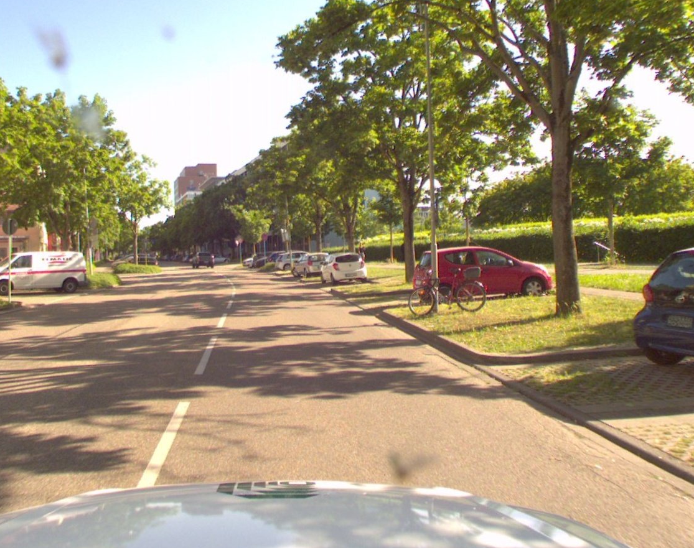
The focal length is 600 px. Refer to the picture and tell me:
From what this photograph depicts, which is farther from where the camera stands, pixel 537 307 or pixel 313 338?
pixel 537 307

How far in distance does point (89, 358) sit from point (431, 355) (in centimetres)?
525

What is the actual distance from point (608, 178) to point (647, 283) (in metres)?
16.4

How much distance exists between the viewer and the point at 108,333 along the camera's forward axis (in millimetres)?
11896

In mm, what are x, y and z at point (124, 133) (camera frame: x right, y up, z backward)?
(-13221, 8164, -33597)

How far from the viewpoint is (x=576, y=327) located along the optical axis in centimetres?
1058

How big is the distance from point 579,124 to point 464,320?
416cm

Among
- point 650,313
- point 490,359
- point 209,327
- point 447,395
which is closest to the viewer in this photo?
point 447,395

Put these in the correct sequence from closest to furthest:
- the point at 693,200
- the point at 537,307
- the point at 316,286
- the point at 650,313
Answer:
the point at 650,313
the point at 537,307
the point at 316,286
the point at 693,200

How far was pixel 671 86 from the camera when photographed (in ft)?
48.3

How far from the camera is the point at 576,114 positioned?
12.3 m

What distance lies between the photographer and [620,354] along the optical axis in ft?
28.6

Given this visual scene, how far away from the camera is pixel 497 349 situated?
916 cm

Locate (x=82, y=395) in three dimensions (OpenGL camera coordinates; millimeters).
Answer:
(-3027, -1361, -6526)

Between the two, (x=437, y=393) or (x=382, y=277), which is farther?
(x=382, y=277)

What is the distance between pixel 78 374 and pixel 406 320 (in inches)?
277

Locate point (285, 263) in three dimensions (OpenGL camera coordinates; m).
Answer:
(-4.88, 0.82, -44.73)

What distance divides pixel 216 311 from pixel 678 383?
11.5 m

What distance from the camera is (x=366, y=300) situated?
1911 centimetres

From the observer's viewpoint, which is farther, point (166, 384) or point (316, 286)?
point (316, 286)

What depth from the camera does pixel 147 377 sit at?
7.36m

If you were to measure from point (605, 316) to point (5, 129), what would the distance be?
16099 mm

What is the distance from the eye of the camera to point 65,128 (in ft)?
94.9
